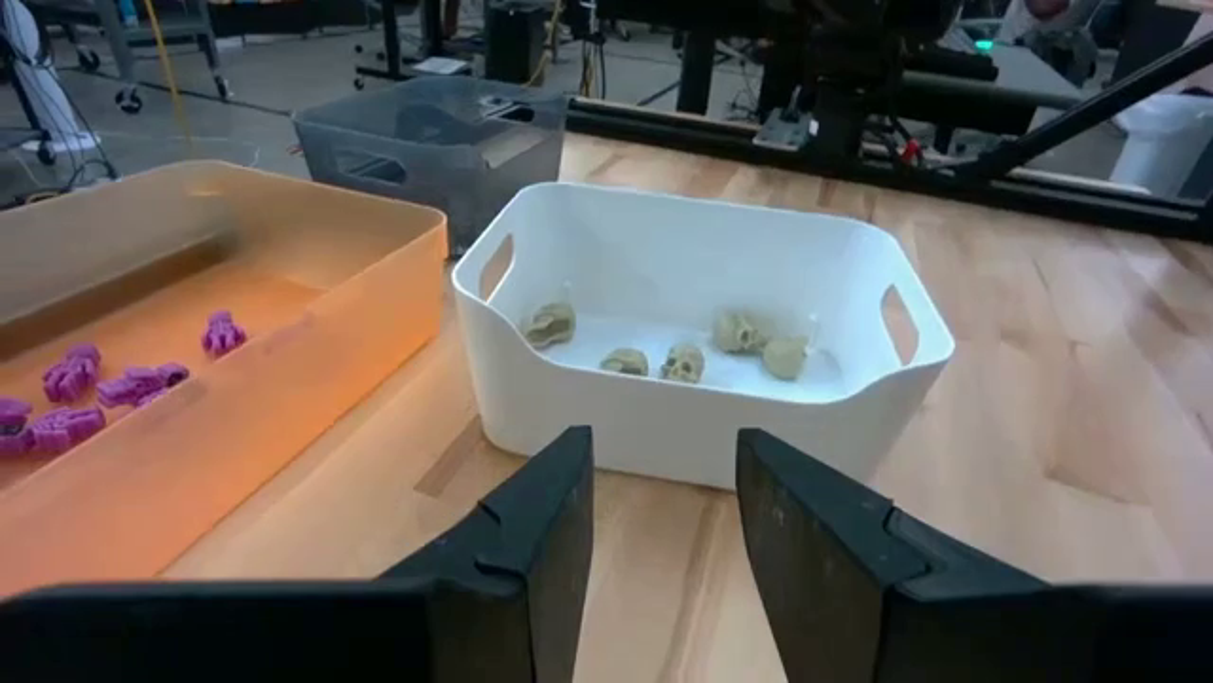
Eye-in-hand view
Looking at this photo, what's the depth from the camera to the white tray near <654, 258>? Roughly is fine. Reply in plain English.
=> 35 centimeters.
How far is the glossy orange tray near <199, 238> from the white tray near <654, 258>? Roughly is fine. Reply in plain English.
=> They're about 29 centimeters apart.
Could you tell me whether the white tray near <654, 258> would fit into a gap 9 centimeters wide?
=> No
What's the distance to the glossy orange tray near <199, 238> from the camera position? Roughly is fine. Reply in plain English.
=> Maybe 38 centimeters.
